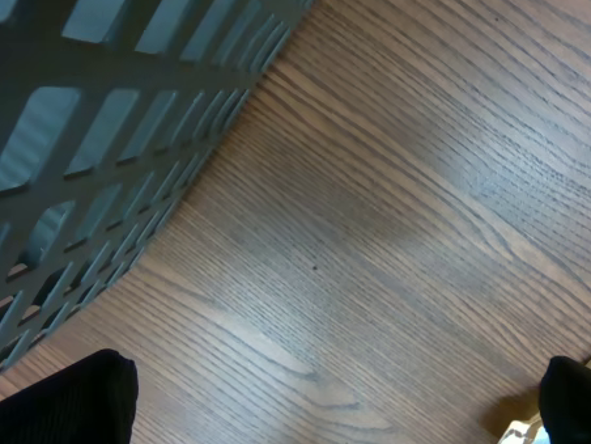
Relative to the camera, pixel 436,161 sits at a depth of 0.251 meters.
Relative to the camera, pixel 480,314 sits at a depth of 0.266 meters.
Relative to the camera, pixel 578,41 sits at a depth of 0.217 meters.
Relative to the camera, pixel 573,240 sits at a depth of 0.242 meters.
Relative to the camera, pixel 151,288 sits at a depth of 0.320 meters.
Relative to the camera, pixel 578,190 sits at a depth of 0.235 meters.
